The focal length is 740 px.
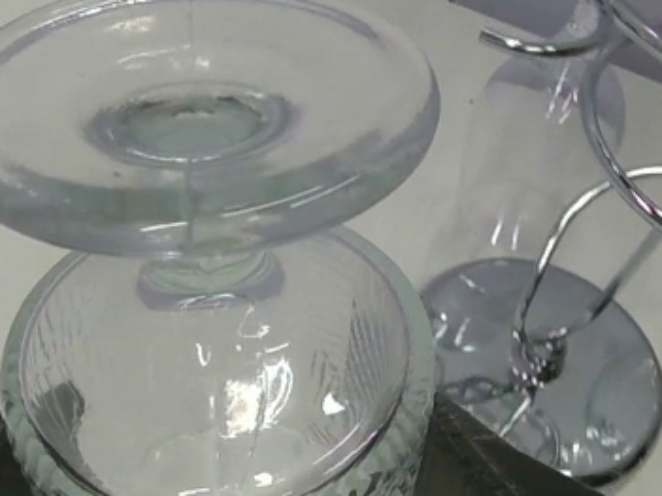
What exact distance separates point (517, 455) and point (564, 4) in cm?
57.6

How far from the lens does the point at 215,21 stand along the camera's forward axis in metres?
0.097

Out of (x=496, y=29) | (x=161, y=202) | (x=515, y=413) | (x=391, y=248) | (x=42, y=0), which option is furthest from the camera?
(x=496, y=29)

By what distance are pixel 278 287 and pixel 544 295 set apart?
1.141 feet

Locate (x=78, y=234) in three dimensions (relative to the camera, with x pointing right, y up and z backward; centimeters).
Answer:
(-2.4, 0.1, -7.0)

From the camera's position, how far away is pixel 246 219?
0.072m

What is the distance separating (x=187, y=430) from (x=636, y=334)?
36.4 centimetres

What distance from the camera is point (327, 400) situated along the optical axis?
0.344ft

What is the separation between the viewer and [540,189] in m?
0.504

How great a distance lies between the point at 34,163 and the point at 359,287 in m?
0.054

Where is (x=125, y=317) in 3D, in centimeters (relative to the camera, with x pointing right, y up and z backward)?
(-2.9, -1.0, -10.2)

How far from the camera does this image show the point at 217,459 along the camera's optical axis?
9.9cm

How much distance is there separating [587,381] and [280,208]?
355 millimetres

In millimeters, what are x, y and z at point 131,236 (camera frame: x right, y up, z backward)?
(-19, 1, -70)

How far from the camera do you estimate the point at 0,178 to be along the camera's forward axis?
73mm

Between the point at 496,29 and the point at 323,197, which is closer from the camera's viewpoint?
the point at 323,197

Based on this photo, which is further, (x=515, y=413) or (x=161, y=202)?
(x=515, y=413)

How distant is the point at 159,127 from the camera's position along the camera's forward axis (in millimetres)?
80

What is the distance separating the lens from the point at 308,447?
3.99 inches

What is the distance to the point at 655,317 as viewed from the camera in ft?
1.473

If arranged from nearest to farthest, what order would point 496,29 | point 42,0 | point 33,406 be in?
point 33,406 → point 42,0 → point 496,29

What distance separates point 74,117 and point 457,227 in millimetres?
408

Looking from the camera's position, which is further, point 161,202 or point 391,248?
point 391,248
